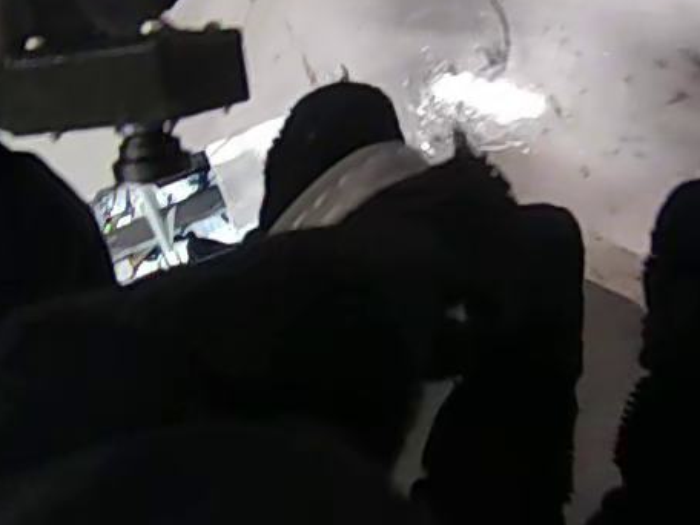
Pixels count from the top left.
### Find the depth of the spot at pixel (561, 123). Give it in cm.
22.8 centimeters

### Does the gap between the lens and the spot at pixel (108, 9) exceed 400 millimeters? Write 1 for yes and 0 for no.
0

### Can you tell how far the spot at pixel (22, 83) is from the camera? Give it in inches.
7.1 inches

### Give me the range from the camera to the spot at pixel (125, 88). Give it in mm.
175 millimeters

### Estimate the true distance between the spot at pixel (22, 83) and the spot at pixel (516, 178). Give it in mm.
149 millimeters

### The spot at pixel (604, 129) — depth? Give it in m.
0.211 meters

